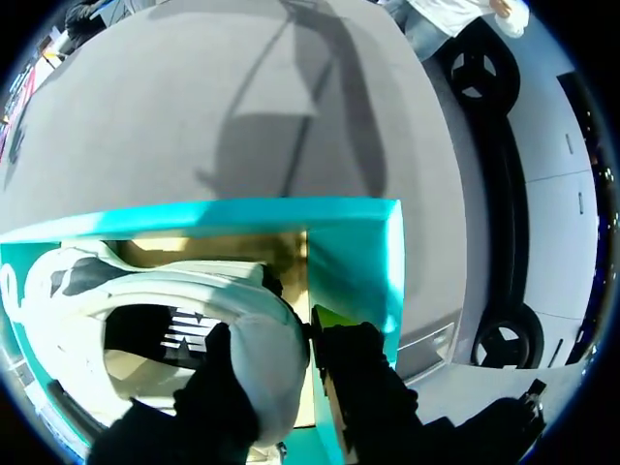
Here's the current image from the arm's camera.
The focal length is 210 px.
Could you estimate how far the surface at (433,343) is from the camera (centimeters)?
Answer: 24.8
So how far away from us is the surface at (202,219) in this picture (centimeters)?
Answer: 5.6
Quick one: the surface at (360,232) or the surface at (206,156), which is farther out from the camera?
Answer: surface at (206,156)
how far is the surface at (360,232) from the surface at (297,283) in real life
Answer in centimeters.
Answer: 12.4
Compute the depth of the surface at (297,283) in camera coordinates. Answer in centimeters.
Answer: 20.1
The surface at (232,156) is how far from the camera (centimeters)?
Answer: 19.4
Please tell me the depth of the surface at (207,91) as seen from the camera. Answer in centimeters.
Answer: 18.8
